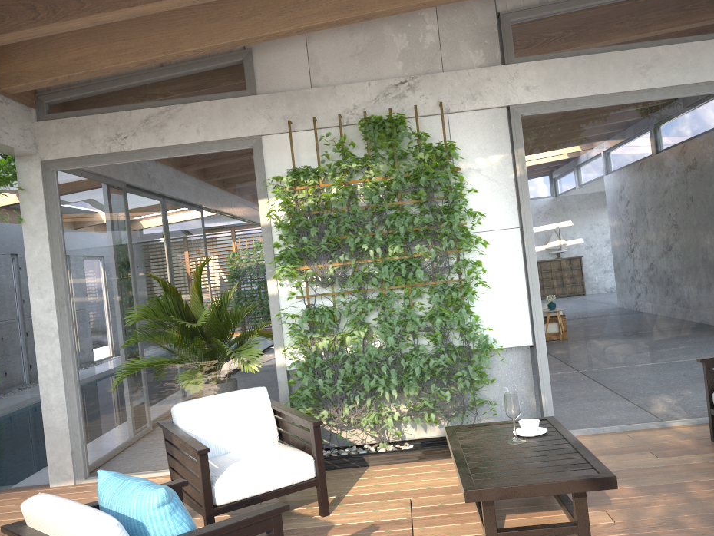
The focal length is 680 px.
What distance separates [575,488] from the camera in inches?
125

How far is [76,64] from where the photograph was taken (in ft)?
16.5

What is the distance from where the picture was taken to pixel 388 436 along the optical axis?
5319mm

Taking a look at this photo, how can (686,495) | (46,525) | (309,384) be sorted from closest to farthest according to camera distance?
1. (46,525)
2. (686,495)
3. (309,384)

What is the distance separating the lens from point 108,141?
5.54m

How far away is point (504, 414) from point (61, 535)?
378 centimetres

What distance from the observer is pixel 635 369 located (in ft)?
17.6

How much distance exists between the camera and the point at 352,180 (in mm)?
5301

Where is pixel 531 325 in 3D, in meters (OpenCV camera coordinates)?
(1.39, 0.45, 5.40)

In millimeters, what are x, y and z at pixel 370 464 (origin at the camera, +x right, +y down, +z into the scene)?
(102, 1490, 5159)

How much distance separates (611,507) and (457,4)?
152 inches

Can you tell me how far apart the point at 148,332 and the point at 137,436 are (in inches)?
33.8

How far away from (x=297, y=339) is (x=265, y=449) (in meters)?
1.11

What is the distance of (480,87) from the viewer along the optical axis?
5.37 m

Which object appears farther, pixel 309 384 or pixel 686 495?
pixel 309 384

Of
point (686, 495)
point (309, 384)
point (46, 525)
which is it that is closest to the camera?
point (46, 525)

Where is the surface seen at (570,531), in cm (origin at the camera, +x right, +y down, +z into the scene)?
(106, 131, 339)

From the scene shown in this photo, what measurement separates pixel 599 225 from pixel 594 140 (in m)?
0.67

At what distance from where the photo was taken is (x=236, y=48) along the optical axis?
5.53 m

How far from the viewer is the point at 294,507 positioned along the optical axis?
4448 mm

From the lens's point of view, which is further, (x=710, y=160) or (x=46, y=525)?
(x=710, y=160)

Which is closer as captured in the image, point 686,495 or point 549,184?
point 686,495

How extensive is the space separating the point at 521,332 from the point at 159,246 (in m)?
3.01
